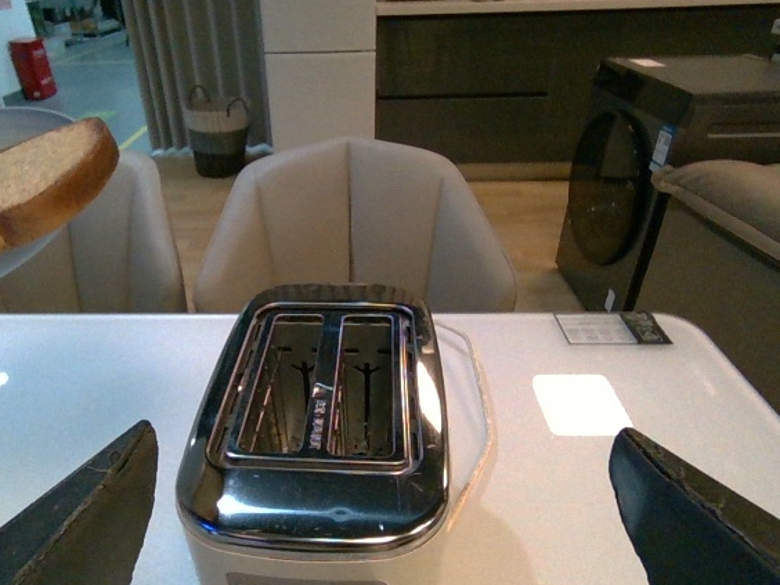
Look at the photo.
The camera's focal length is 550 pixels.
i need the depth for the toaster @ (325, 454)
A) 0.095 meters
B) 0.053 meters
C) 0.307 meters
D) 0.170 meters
C
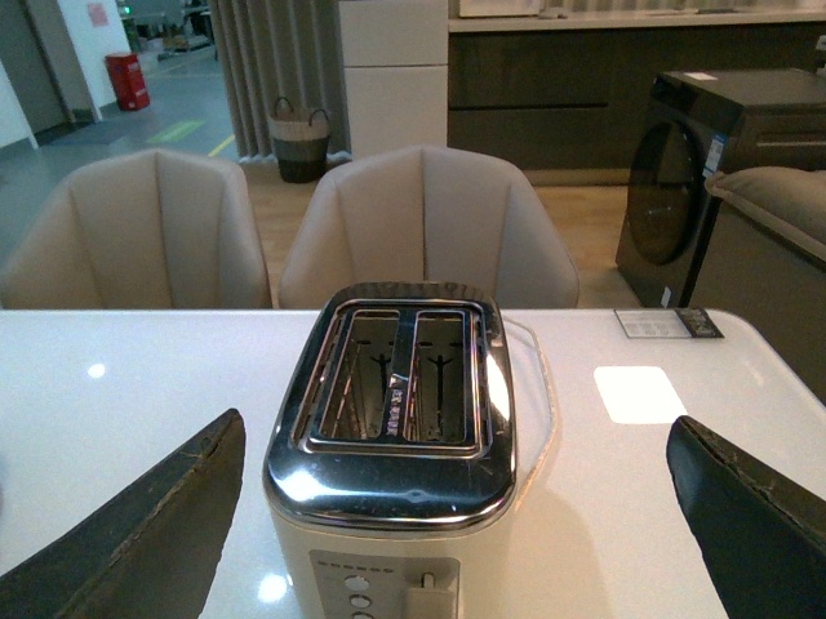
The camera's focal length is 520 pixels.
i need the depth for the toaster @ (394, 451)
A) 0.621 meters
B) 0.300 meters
B
